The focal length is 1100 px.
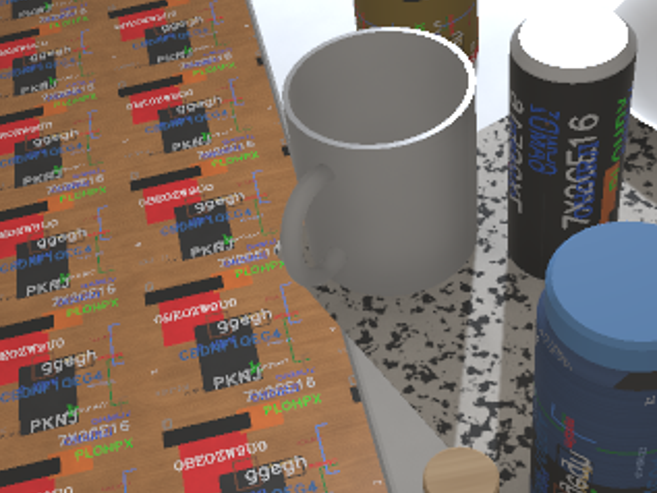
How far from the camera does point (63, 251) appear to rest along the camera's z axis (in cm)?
190.6

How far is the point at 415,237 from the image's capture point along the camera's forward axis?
1.742 ft

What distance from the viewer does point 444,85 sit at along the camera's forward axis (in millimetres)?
554

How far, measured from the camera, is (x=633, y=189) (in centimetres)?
59.2

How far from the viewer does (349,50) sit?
55.4 cm

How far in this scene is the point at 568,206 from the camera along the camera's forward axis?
50.8 cm

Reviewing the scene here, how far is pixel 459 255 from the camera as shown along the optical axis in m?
0.559

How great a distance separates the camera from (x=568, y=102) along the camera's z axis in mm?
465
